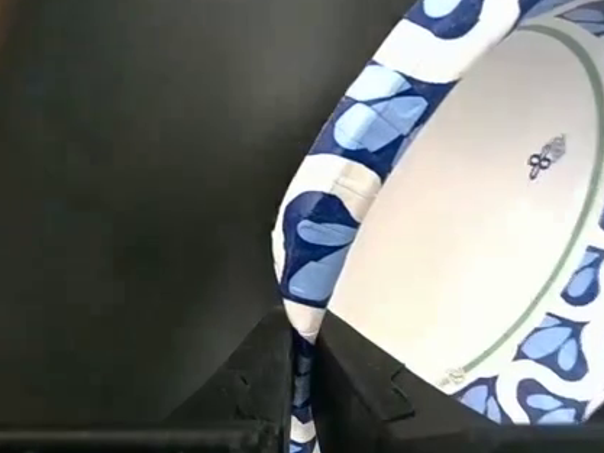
Input: Along the viewing direction, how far away is pixel x=439, y=149? In cm, please.
Output: ~14.9 centimetres
Input: Range to pixel x=549, y=323? In cm, please.
Output: ~19.2 centimetres
Input: What depth would a depth sensor at the camera report for pixel x=561, y=209? In cm, please.
Output: ~18.4 centimetres
Input: the camera and pixel x=100, y=2 less than 30 centimetres apart? Answer yes or no.
Output: Yes
Input: Does pixel x=142, y=102 fall at a range of less than 9.7 centimetres from the camera? Answer yes or no.
Output: No
